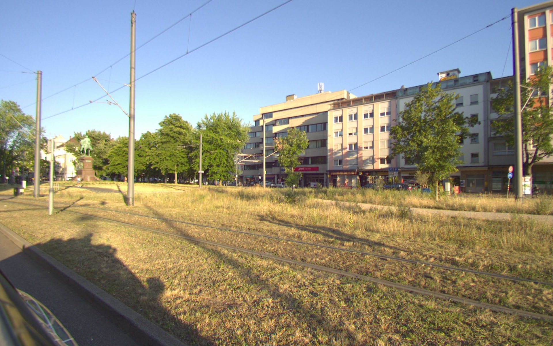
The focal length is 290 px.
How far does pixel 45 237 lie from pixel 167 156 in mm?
59921

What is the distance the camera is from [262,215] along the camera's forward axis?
1247 centimetres

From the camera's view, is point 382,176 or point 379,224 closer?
point 379,224

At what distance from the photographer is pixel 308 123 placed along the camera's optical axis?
71408 mm

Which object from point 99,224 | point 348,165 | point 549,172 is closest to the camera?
point 99,224

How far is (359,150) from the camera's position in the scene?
56.6 metres

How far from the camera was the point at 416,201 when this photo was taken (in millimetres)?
17096

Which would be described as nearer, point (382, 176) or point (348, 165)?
point (382, 176)

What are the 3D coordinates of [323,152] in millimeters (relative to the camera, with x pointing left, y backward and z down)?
(-12149, -68522, -4401)

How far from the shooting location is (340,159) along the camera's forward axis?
2334 inches

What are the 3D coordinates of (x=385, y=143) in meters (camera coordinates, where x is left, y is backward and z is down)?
(-21.02, -53.33, -5.11)

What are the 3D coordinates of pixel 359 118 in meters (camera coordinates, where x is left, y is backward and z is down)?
(-17.27, -56.73, -10.29)

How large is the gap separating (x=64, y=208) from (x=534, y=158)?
42775mm

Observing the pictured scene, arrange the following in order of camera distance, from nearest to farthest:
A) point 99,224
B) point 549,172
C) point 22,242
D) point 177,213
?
1. point 22,242
2. point 99,224
3. point 177,213
4. point 549,172

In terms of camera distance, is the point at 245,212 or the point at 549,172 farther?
the point at 549,172

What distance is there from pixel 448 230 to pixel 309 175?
69.6 meters

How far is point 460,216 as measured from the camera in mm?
11179

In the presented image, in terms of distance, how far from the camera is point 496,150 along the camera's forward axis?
139 feet

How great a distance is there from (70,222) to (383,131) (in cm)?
5549

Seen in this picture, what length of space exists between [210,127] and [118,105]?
47894 mm

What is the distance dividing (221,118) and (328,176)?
82.7 feet

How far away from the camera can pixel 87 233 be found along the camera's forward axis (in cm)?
746

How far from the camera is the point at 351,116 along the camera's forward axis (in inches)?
2275
